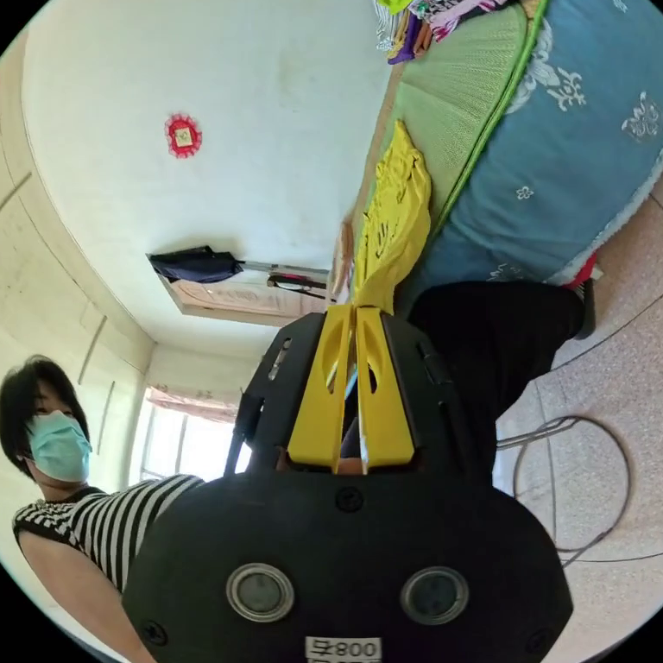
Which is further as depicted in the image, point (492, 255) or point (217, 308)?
point (217, 308)

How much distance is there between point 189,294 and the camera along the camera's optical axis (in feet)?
9.748

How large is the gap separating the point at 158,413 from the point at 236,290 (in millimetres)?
3145

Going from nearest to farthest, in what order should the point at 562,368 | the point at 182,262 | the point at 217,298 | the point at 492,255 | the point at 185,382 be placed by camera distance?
the point at 492,255 → the point at 562,368 → the point at 182,262 → the point at 217,298 → the point at 185,382

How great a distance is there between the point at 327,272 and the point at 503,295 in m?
2.112

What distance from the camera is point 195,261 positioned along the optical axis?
2135mm

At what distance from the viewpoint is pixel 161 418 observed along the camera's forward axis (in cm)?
383.3

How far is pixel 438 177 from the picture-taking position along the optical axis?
417 millimetres

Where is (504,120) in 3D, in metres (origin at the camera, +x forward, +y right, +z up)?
(0.209, 0.251, 0.309)

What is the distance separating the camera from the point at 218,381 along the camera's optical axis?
4.054 metres

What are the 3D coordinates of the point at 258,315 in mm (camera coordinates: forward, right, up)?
(3389, -1049, 219)

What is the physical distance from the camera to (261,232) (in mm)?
2001

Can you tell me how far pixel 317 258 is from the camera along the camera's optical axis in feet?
7.456

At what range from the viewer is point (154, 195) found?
1593mm

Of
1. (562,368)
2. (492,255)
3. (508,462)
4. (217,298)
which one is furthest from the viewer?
(217,298)

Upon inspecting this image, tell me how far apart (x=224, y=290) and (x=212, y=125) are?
193.2cm

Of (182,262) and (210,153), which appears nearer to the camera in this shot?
(210,153)

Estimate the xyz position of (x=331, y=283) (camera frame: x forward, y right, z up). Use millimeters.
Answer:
(2091, -7, 418)

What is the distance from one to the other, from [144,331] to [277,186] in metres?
3.982

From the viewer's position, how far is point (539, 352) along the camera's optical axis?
0.391m

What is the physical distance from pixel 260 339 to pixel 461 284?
11.763 feet

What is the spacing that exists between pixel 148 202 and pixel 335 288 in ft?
6.218

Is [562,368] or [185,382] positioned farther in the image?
[185,382]
